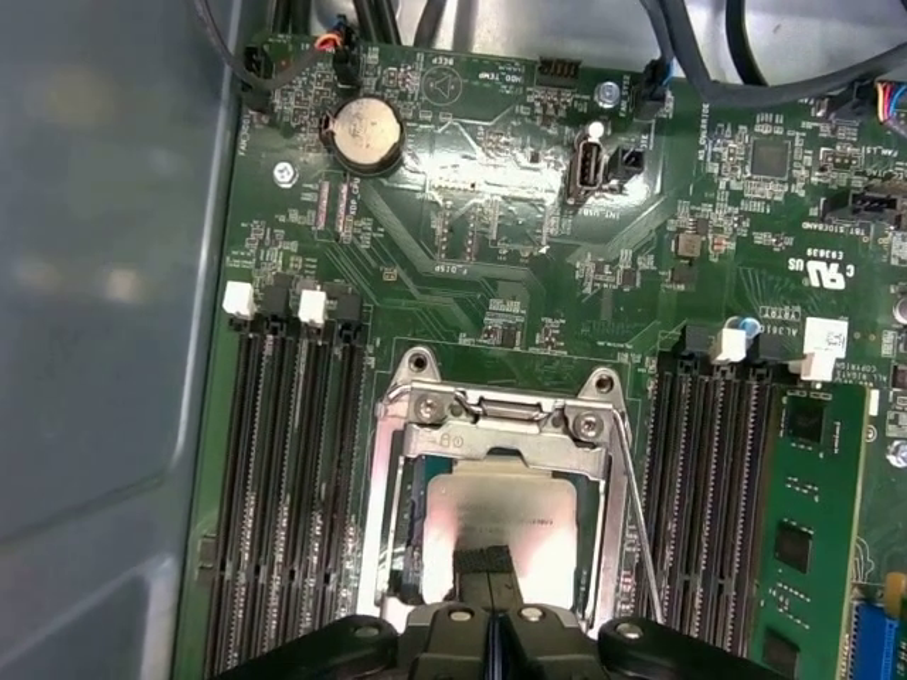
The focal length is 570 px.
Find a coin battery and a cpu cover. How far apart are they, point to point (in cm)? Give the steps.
Coin battery: at (363, 133), depth ≈ 16.4 cm
Cpu cover: at (489, 437), depth ≈ 16.1 cm
Offset across the image ≈ 9.6 cm
Depth offset = 16.4 - 16.1 = 0.3 cm
Distance = √(offset across the image² + depth offset²) = √(9.6² + 0.3²) = 9.6 cm
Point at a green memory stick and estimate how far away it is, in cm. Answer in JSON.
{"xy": [807, 539], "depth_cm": 14.6}
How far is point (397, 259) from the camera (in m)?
0.17
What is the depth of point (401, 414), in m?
0.17
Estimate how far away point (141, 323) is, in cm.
13.4
